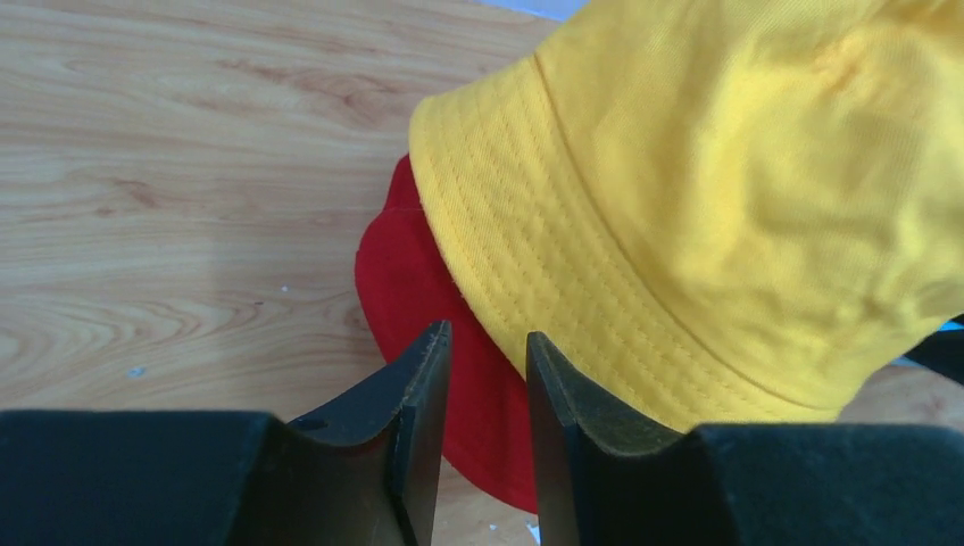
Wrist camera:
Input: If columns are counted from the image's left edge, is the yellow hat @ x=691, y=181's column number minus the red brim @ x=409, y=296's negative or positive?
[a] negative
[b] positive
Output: [b]
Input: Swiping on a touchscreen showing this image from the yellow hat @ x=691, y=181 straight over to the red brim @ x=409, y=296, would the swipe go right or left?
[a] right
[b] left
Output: [b]
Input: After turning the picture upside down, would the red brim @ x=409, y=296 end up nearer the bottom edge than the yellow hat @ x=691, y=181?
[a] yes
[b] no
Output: [b]
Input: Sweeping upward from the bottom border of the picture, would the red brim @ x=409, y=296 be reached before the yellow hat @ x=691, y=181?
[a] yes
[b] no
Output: [a]
